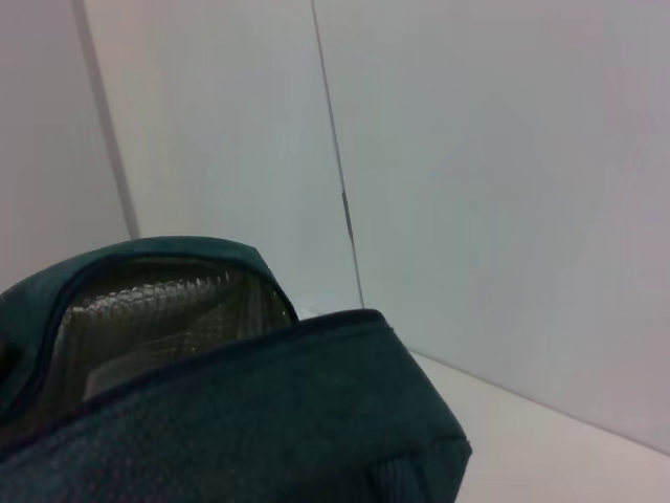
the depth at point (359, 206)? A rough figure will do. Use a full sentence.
Point (359, 206) sits 0.52 metres from the camera.

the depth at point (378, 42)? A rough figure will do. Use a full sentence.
Point (378, 42) sits 0.44 metres from the camera.

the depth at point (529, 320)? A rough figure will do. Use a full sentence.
Point (529, 320) sits 0.42 metres from the camera.

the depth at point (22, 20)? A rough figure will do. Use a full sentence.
Point (22, 20) sits 1.16 metres from the camera.

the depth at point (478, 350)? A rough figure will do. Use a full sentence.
Point (478, 350) sits 0.47 metres from the camera.

